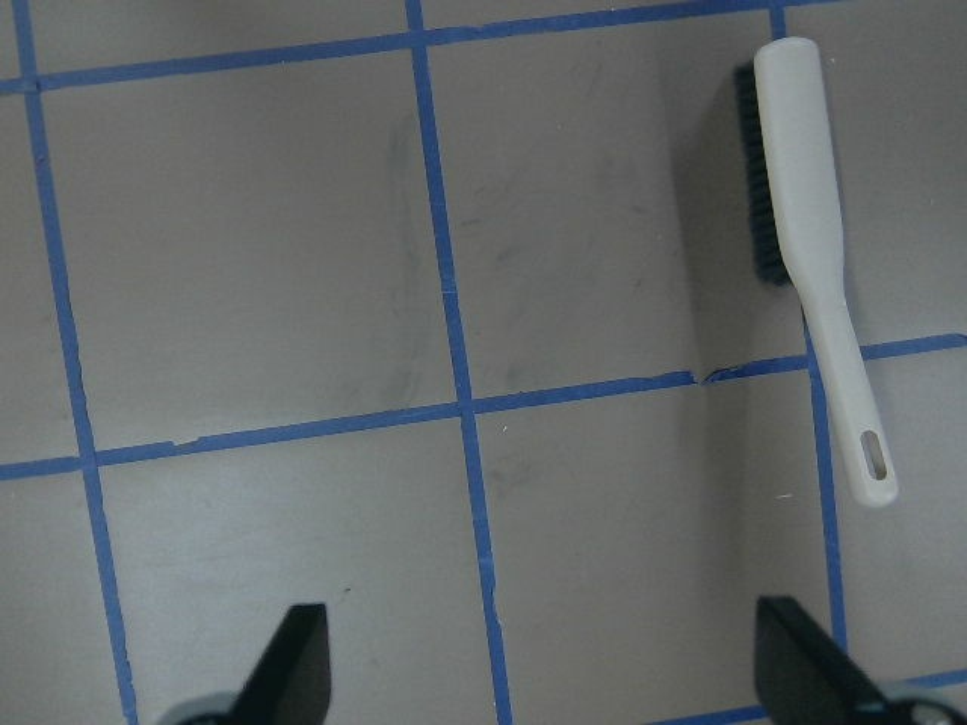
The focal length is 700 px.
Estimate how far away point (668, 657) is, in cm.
48.2
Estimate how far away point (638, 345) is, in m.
0.469
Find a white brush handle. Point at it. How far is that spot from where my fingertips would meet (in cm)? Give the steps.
Where the fingertips would meet: at (539, 620), depth ~ 16.0 cm
White brush handle: at (790, 91), depth ~ 41.8 cm
Forward = object depth - fingertip depth = 41.8 - 16.0 = 25.8 cm
Right of the fingertips ~ 16.8 cm
Down from the fingertips ~ -22.0 cm
Distance = sqrt(forward**2 + right**2 + down**2) = sqrt(25.8**2 + 16.8**2 + (-22.0)**2) = 37.8 cm
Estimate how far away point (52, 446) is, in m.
0.450
